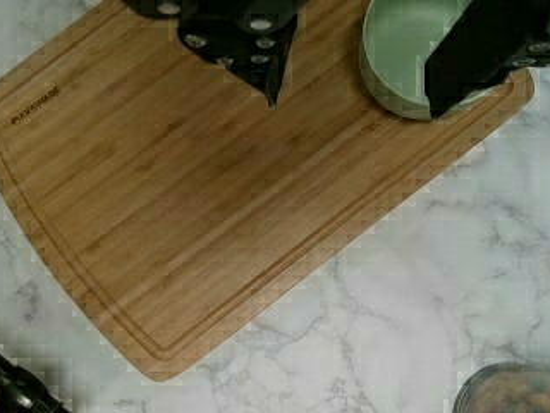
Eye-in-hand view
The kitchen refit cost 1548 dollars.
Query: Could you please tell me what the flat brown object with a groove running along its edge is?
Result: It is a wooden cutting board.
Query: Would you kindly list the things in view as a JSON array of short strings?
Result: ["wooden cutting board", "pale green bowl", "black gripper parts", "marbled countertop", "round container with brown contents"]
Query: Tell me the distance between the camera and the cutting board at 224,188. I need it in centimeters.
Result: About 45 cm
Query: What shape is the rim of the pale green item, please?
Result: Round.
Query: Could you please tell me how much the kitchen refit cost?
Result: 1548 dollars.
